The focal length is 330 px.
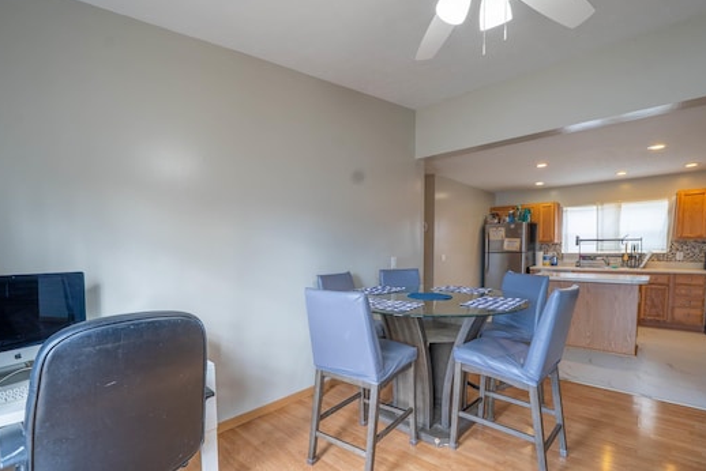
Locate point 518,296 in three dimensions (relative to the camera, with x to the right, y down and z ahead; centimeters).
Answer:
(126, 45, 257)

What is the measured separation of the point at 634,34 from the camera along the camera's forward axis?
7.16 ft

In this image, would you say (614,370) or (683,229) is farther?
(683,229)

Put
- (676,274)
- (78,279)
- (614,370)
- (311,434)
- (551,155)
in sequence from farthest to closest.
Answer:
(676,274) > (551,155) > (614,370) > (311,434) > (78,279)

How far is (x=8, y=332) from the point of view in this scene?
1.44 m

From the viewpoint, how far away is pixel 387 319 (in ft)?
7.47

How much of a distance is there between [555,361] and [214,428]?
6.00 ft

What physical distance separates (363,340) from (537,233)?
230 inches

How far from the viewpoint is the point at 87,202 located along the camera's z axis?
1843 mm

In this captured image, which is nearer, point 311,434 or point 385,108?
point 311,434

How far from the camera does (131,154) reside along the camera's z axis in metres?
1.97

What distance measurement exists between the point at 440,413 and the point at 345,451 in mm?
688

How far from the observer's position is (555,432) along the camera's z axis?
1.90 meters

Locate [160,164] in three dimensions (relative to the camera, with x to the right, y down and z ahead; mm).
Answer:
(-1210, -455, 2072)

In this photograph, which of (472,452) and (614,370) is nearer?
(472,452)

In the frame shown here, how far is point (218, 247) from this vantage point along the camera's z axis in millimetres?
2320

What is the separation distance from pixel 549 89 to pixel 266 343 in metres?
2.99

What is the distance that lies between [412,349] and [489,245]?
199 inches

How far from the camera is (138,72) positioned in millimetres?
1976

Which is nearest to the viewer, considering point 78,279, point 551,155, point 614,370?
point 78,279

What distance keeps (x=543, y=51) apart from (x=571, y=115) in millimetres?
534

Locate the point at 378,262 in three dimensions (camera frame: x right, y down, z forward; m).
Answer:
(0.25, 0.26, 3.38)

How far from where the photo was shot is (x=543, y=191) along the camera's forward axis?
652 cm
